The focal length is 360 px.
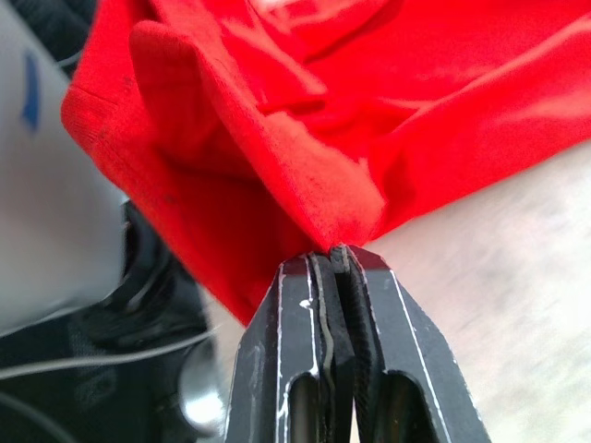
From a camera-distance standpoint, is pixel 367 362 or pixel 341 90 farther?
pixel 341 90

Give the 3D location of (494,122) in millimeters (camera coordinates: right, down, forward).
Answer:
(95, -46, 171)

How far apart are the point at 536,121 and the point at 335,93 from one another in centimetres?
10.2

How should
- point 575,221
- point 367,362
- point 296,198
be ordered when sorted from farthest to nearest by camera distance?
point 575,221, point 296,198, point 367,362

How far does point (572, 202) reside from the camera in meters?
0.17

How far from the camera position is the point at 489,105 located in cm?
17.3

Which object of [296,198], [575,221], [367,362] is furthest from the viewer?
[575,221]

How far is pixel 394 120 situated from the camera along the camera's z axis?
0.19 metres

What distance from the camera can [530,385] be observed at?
15.1 cm

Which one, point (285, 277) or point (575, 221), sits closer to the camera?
point (285, 277)

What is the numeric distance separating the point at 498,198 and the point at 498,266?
0.115 ft

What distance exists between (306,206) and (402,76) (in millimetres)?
148

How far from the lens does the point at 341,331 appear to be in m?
0.06

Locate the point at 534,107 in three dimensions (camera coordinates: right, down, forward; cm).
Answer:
(11.5, -5.4, 17.2)

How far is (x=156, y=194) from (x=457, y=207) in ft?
0.49

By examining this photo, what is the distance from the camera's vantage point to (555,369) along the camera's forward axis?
0.491 feet

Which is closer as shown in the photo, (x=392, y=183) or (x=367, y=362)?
(x=367, y=362)

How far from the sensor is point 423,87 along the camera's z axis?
0.644ft

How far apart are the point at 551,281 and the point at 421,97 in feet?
0.36

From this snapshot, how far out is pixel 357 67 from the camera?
0.21 meters

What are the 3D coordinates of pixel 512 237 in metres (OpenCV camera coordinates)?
(0.106, 0.009, 0.175)

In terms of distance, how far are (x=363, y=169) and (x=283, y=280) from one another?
107 millimetres

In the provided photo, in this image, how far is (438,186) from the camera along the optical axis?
17.2cm
